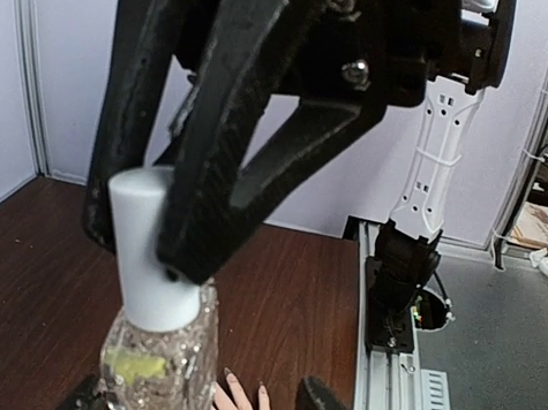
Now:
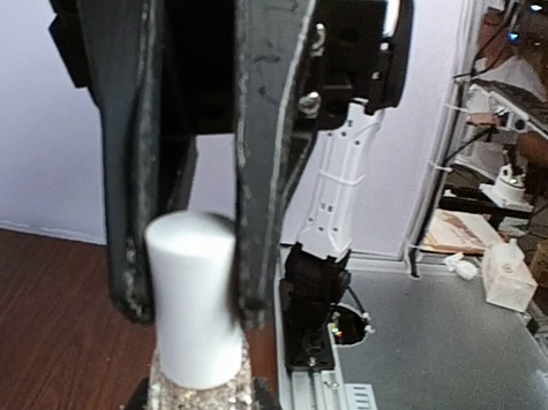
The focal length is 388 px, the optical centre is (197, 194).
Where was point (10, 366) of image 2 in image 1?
[92, 321]
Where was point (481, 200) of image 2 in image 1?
out of view
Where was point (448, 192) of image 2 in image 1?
[536, 186]
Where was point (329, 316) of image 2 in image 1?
[413, 298]
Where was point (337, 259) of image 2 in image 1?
[429, 240]
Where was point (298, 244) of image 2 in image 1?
[391, 222]
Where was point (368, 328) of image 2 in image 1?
[449, 315]
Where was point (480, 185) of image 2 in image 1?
out of view
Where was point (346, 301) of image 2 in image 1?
[431, 285]
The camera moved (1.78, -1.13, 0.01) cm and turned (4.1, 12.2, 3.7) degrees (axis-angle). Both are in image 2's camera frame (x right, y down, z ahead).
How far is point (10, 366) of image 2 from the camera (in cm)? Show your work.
Same point in image 1: (92, 321)
Lens distortion: too large to triangulate
Depth by eye ~ 43.9 cm
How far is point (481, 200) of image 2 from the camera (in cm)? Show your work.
Same point in image 1: out of view, so can't triangulate
Depth by eye ~ 101.5 cm
